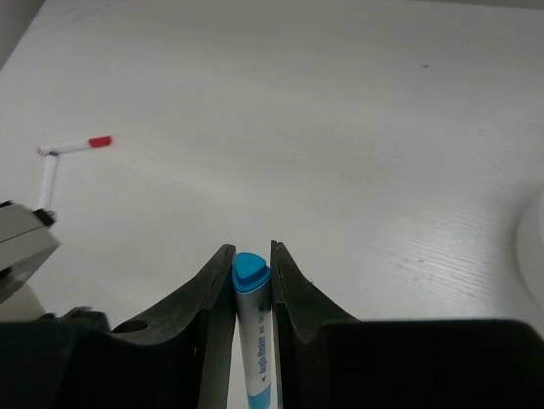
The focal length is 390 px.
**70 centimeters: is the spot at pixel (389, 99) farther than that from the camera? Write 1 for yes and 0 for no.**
0

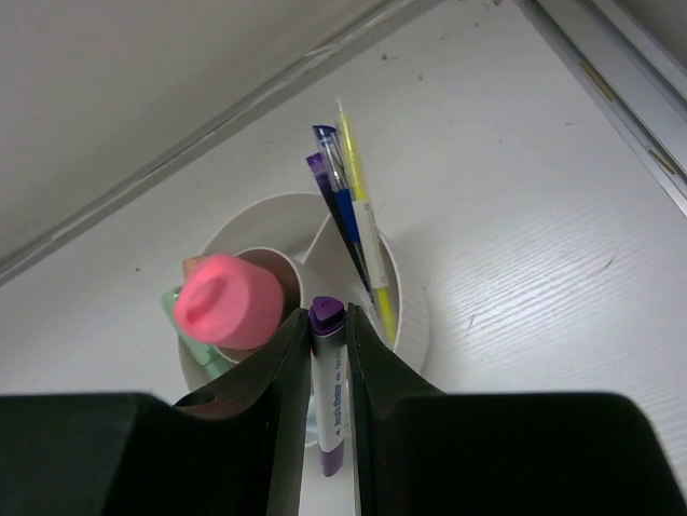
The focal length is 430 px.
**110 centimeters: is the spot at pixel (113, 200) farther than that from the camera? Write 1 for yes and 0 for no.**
0

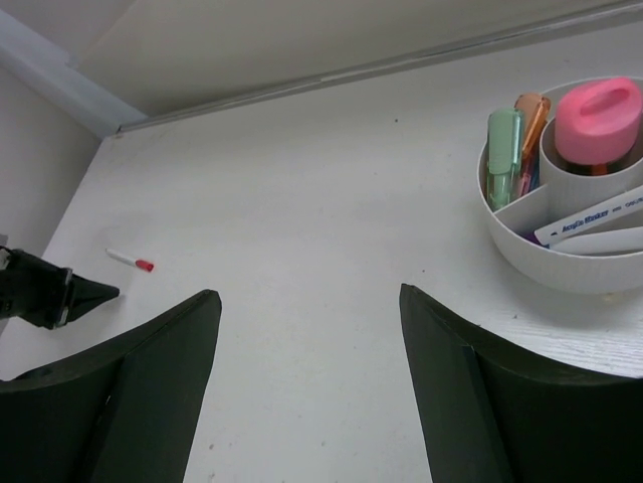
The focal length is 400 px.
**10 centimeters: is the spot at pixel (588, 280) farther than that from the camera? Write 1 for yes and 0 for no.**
1

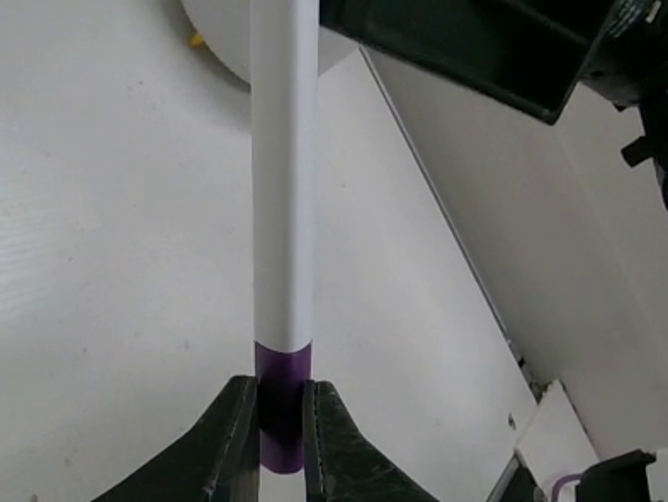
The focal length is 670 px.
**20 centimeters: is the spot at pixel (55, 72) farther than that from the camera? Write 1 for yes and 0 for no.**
1

